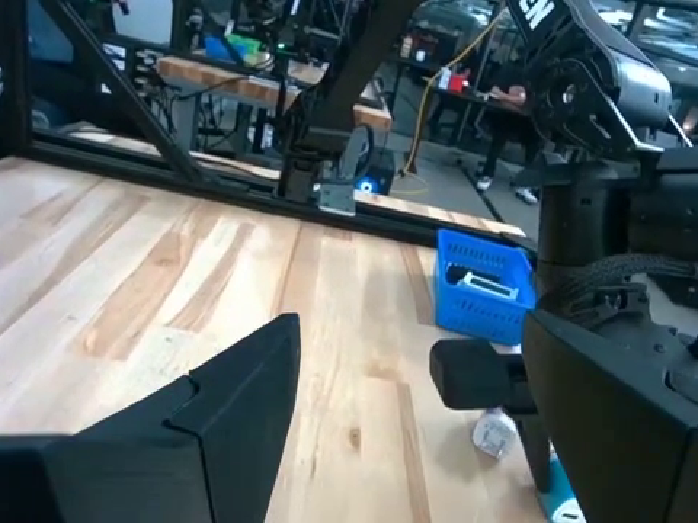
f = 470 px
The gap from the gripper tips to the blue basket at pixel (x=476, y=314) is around 38.7 cm.
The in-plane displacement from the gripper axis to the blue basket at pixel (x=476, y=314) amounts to 8.9 cm to the right and 16.9 cm down.
